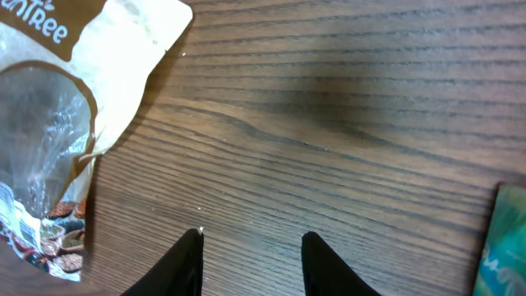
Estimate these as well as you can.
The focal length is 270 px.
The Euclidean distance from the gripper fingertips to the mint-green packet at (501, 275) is 109 mm.
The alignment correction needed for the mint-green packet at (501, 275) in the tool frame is 105 mm to the right and 28 mm down.
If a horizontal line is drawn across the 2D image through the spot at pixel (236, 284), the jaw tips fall above it.
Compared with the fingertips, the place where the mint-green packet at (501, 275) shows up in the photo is lower.
